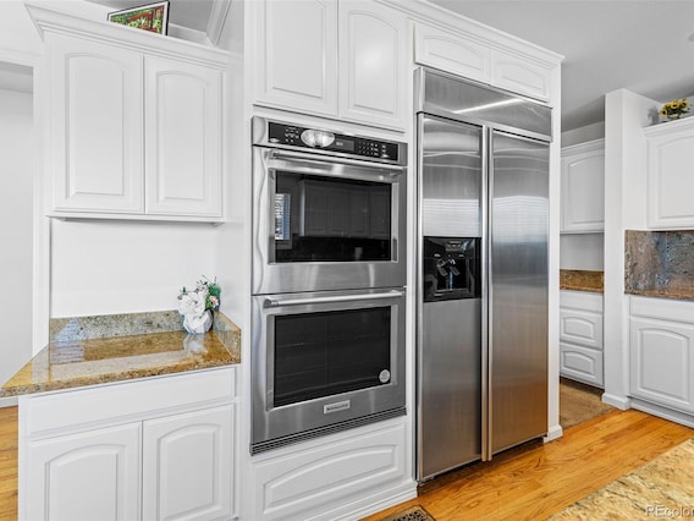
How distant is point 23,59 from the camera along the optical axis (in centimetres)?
202

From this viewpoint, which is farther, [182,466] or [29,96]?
[29,96]

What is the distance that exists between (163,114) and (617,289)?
369 cm

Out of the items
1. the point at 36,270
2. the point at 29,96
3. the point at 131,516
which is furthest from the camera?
the point at 29,96

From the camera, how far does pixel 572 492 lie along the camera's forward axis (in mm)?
2194

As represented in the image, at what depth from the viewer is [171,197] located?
6.34 feet

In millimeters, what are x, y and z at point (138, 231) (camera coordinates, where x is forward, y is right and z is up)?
(2144, -1194, 164)

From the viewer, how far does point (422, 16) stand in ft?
6.79

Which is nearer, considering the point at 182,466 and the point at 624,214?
the point at 182,466

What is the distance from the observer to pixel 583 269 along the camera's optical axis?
4336 mm

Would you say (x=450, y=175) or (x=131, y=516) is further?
(x=450, y=175)

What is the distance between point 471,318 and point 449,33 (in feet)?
5.33

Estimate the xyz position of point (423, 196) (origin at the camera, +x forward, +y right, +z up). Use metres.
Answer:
(2.07, 0.41, 0.35)

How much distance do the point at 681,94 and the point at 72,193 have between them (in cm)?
470

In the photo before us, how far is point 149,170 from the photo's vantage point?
187 centimetres

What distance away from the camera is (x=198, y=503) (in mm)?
1631

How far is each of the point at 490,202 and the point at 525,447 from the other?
1.71 metres

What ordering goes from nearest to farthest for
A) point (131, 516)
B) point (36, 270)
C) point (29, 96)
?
point (131, 516)
point (36, 270)
point (29, 96)

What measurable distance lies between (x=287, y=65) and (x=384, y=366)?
1517 mm

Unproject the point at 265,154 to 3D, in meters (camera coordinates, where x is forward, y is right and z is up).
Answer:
(1.63, -0.35, 0.46)

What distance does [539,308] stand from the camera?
2555 millimetres

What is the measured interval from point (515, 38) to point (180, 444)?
114 inches

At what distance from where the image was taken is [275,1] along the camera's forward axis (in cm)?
166
